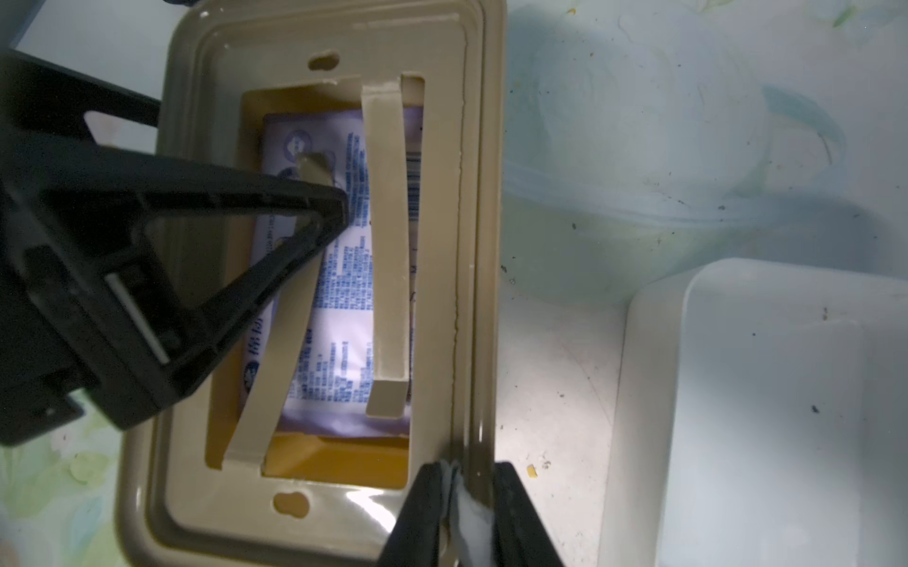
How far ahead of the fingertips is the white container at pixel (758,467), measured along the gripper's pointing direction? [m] Approx. 0.053 metres.
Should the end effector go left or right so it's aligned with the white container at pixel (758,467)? Pretty sure it's right.
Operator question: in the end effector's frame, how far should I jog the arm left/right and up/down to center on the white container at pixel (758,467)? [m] Move 0.160 metres right and 0.066 metres down.
